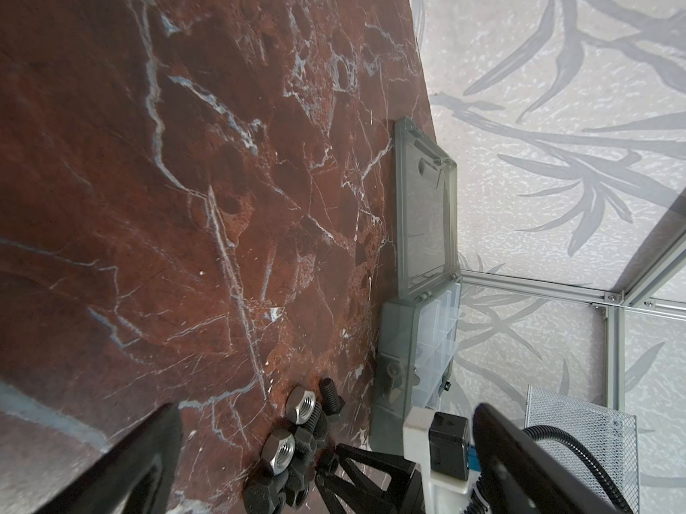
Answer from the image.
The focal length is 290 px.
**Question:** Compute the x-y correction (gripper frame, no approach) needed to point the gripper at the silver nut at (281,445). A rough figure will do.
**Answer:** Move the gripper 3 centimeters to the left and 12 centimeters down.

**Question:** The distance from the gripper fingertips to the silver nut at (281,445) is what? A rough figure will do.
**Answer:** The gap is 14 centimeters.

